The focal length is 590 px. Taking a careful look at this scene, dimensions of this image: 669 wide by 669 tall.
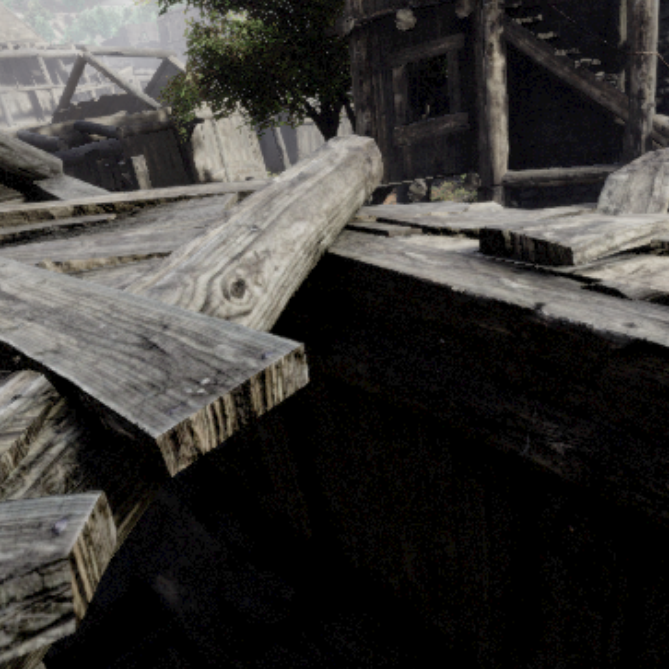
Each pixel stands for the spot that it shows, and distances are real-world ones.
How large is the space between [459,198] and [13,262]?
22789mm

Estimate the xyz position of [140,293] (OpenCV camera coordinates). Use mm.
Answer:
(-553, -113, 1687)

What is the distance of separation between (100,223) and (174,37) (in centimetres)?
7326

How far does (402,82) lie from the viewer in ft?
34.8

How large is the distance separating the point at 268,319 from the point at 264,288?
0.11m

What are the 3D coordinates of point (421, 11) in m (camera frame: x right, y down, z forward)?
(1.45, -5.40, 10.22)

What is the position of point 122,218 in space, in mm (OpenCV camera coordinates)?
(-1279, -694, 3583)

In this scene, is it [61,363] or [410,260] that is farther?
[410,260]

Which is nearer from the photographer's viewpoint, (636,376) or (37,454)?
(37,454)

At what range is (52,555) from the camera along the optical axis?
764 mm

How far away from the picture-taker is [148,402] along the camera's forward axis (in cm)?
112

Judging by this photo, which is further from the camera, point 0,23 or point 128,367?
point 0,23

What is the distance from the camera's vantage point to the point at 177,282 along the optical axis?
179 centimetres

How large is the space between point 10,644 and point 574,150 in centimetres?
1323

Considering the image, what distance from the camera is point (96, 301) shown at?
1636 mm

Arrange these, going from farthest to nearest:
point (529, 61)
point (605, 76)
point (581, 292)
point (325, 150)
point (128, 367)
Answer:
1. point (529, 61)
2. point (605, 76)
3. point (325, 150)
4. point (581, 292)
5. point (128, 367)

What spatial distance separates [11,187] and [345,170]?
5052 millimetres

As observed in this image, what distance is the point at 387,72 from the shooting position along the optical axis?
10.7 meters

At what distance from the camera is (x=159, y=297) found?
1.69 metres

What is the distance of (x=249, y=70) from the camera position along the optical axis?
50.6 ft

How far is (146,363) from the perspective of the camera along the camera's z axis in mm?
1257

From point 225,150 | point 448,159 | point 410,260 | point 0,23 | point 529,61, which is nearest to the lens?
point 410,260

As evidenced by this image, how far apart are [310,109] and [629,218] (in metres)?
17.3
